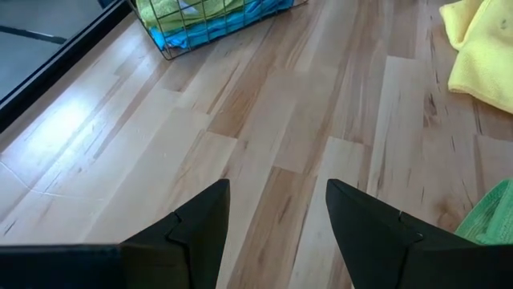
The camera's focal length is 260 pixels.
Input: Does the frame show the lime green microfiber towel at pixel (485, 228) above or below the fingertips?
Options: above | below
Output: below
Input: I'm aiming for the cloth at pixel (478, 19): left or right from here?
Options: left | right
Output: right
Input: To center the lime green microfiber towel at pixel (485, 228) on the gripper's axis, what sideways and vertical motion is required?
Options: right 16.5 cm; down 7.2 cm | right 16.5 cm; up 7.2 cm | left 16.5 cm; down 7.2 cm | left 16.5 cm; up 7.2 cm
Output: right 16.5 cm; down 7.2 cm
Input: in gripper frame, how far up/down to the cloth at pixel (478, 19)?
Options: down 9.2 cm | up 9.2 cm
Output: up 9.2 cm
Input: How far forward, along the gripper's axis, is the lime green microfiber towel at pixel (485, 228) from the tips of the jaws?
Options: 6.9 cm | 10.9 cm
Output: 6.9 cm
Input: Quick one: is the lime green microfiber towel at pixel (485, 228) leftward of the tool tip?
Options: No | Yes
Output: No
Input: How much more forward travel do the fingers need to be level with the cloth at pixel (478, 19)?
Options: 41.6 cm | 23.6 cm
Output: 23.6 cm
